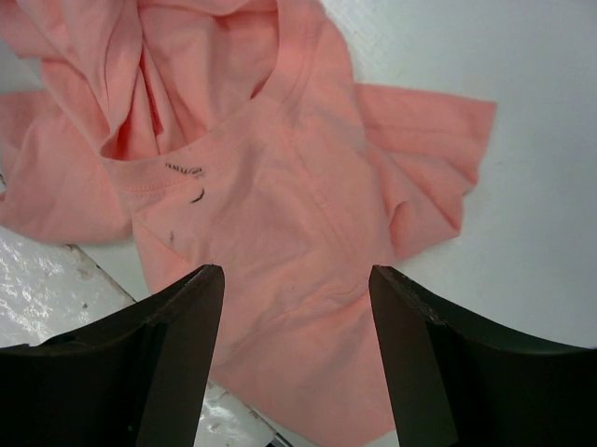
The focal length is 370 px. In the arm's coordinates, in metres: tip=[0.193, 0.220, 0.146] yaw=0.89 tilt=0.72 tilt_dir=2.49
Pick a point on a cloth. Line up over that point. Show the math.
Cloth: pixel (208, 128)
Where the gripper would land: (301, 235)
Gap right in the picture: about -0.062 m
Gap up in the picture: about 0.071 m
Picture right, in the arm's axes = (cos(yaw), sin(yaw)) = (cos(0.89), sin(0.89)) = (0.629, 0.777)
Picture up, in the arm's axes = (-sin(yaw), cos(yaw)) = (-0.777, 0.629)
Move = gap right * picture right + gap up * picture up = -0.062 * (0.629, 0.777) + 0.071 * (-0.777, 0.629) = (-0.094, -0.004) m
Target = tip + move = (0.193, 0.220) + (-0.094, -0.004) = (0.099, 0.216) m
Length of the move = sqrt((-0.094)^2 + (-0.004)^2) = 0.094 m
Already lined up (within 0.02 m)? 0.094 >= 0.02, so no
